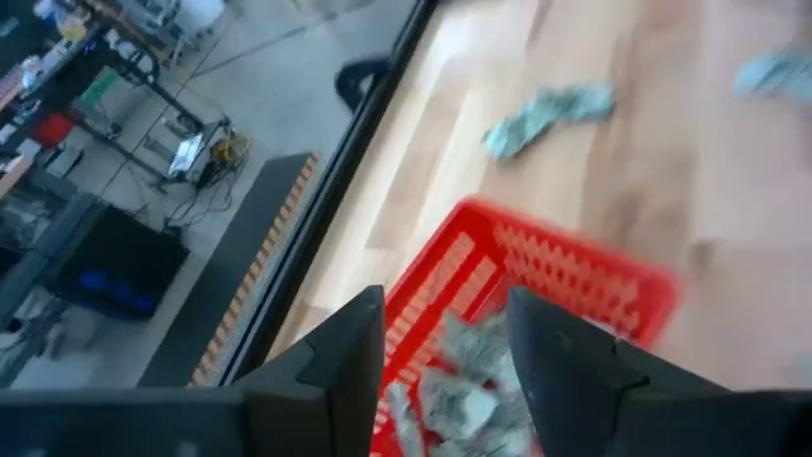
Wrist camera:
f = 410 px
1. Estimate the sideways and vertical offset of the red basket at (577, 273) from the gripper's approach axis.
To line the gripper up with the red basket at (577, 273) in its own frame, it should move 6.6cm to the right and 2.5cm down.
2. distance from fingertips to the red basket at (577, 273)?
The separation between the fingertips and the red basket at (577, 273) measures 10.0cm.
